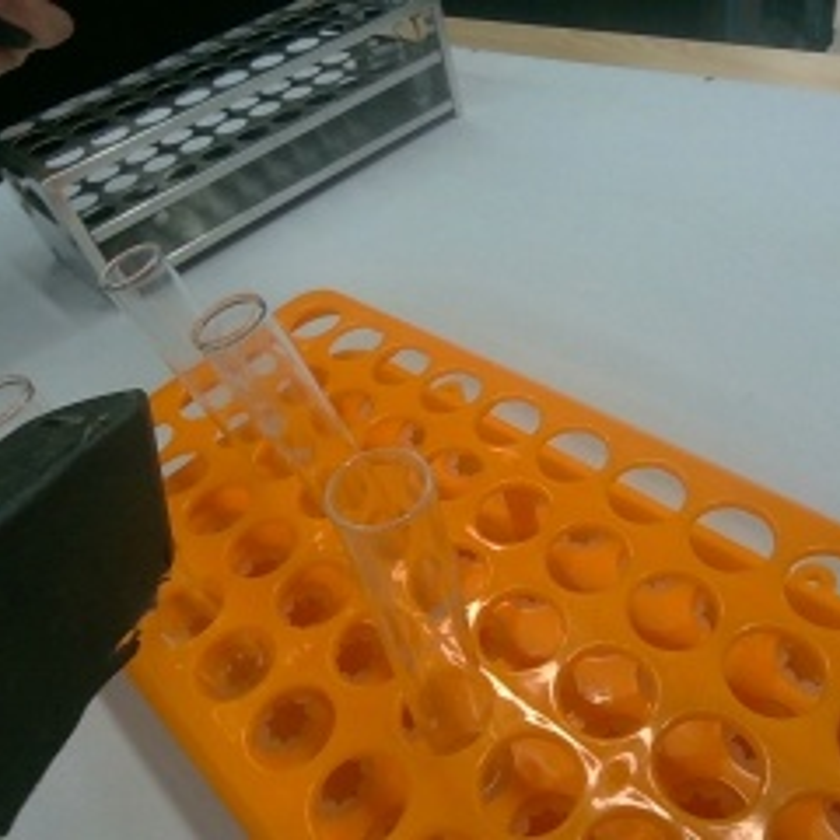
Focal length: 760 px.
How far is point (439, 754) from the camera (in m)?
0.144
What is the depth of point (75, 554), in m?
0.071
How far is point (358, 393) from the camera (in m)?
0.226
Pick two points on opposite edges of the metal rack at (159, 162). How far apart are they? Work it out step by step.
Real size ≈ 24.8 cm
Opposite edges: (35, 221), (442, 43)
Size in the image = √((442 - 35)² + (221 - 43)²) = 444 px
